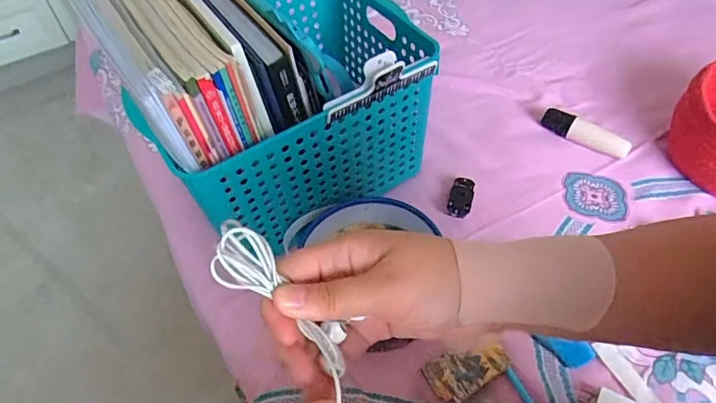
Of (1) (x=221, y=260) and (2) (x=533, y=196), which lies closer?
(1) (x=221, y=260)

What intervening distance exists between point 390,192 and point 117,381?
819mm

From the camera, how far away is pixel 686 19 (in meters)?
0.95

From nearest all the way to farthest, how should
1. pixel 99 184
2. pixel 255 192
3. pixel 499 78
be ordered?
pixel 255 192
pixel 499 78
pixel 99 184

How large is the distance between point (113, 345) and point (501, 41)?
3.526ft

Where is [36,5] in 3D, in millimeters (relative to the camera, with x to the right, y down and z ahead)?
(-1060, -647, 1641)

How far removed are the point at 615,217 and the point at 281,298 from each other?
59.3cm

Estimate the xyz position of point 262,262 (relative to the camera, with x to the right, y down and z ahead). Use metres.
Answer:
(-0.049, 0.031, 0.253)

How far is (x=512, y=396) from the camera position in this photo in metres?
0.54

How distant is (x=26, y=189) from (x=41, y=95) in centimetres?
37.8

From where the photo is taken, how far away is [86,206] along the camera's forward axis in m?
1.58

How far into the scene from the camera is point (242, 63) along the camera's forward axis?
1.585 ft

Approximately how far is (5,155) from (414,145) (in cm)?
182.1

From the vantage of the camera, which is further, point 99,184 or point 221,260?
point 99,184

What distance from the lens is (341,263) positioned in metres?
0.26

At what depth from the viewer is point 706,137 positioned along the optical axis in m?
0.65

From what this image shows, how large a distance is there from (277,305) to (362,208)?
409mm

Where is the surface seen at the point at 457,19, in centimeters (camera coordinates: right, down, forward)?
(19.7, -35.9, 98.1)

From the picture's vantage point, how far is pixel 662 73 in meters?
0.85

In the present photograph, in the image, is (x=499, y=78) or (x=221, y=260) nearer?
(x=221, y=260)

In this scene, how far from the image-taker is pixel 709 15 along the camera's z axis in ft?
3.12

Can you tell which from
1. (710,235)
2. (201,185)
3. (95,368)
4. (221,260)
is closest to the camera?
(221,260)

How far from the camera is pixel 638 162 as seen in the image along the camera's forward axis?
2.424 ft
